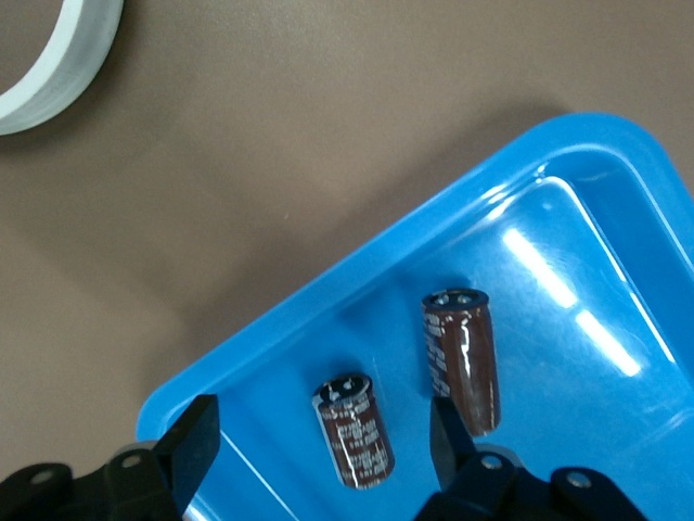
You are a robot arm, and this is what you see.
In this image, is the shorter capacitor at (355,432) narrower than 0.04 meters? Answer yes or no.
Yes.

